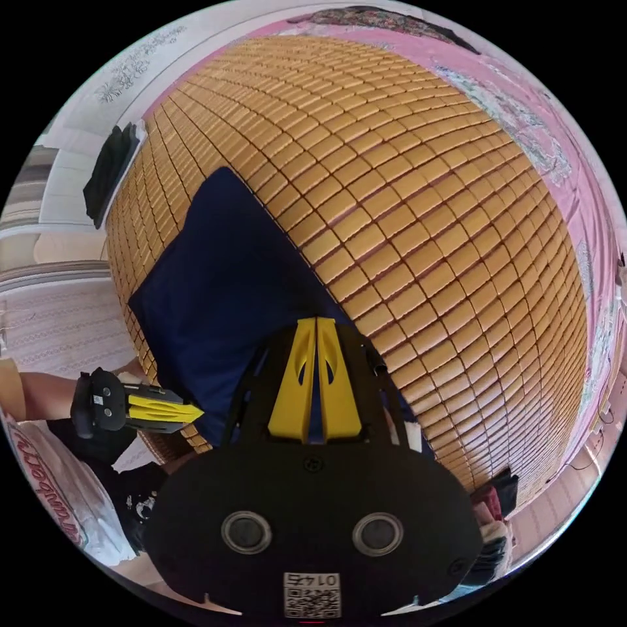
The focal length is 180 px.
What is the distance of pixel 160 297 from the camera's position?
20.4 cm

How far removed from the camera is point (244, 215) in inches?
6.32

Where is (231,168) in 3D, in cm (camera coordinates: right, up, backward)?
(-9.7, 17.8, -15.8)

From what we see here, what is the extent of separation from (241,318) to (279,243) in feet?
0.28

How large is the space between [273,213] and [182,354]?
214 mm

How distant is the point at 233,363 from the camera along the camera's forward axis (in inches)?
7.67

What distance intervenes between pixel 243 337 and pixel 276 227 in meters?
0.12

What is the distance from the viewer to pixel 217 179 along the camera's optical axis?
158 mm

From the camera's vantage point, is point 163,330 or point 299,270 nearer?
point 299,270

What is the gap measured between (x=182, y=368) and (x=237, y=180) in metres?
0.25

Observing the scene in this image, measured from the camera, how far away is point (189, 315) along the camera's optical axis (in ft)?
0.64

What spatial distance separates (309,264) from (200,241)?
0.13 m

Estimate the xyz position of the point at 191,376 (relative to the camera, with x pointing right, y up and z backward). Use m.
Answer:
(-0.171, -0.079, -0.215)

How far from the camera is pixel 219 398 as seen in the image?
21.3 cm

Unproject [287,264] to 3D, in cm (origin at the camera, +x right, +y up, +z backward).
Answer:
(-2.4, 5.1, -16.2)

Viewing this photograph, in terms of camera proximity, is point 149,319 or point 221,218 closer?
point 221,218

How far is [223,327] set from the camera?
7.37 inches

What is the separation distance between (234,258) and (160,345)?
19.3 cm

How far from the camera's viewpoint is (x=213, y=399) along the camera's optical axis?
0.708 feet

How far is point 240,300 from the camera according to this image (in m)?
0.18
